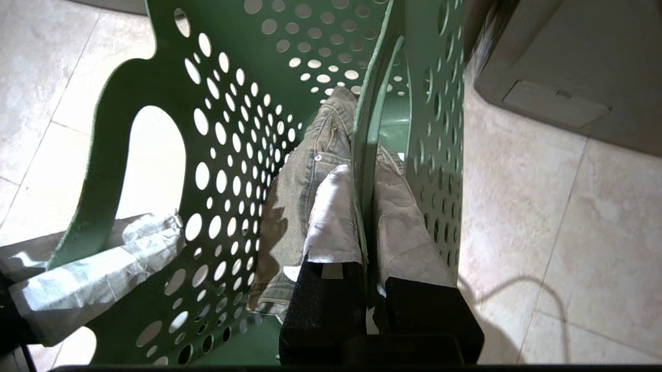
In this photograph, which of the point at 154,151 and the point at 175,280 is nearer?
the point at 175,280

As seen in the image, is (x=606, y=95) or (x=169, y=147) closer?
(x=606, y=95)

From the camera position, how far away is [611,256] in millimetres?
670

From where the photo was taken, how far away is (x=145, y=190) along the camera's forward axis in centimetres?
85.0

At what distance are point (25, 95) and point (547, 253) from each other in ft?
4.765

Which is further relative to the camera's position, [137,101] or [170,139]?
[170,139]

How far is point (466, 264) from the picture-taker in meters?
0.708

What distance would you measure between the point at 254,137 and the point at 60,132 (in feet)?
3.233

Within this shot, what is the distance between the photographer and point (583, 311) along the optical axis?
0.664 meters

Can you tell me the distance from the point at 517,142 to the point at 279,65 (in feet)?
2.154

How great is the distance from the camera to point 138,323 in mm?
185

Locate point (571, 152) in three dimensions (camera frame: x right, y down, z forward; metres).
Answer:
(0.516, -0.075, 0.712)

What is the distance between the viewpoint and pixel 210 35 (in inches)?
8.11

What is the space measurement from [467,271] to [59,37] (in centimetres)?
131.3

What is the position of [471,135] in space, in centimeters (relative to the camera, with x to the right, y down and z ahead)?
(30.9, -11.5, 74.1)

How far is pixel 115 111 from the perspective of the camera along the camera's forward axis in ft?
0.543

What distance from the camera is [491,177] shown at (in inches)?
28.71

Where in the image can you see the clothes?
(305, 181)
